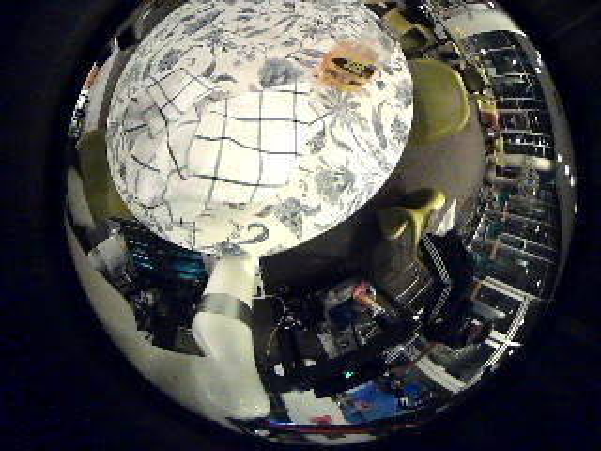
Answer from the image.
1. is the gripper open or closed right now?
Can't tell, the gripper's jaws aren't clearly visible in this view.
2. What's the distance from my viewpoint to the spot at pixel x=265, y=119? A rough figure will do.
About 20 centimetres
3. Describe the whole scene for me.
A fisheye view shows a round table with a floral cover, with a white checked cloth and an orange packet on top. Yellow-green chairs stand around it, and a white robot arm-like part with a grey band is near the bottom. The surrounding room is dark and cluttered, with shelving or window-like frames along the right.
4. Quick one: the spot at pixel x=295, y=177 or the white cloth located at x=252, y=136, which is farther out from the camera?
The spot at pixel x=295, y=177
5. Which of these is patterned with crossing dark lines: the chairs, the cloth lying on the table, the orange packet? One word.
Cloth
6. Answer this for the image: the orange label located at x=346, y=68 closer to the camera than the spot at pixel x=201, y=162? Yes or no?
No
7. Length of the straight line joining the spot at pixel x=265, y=119 and the spot at pixel x=325, y=91? A rough figure will do.
About 14 centimetres
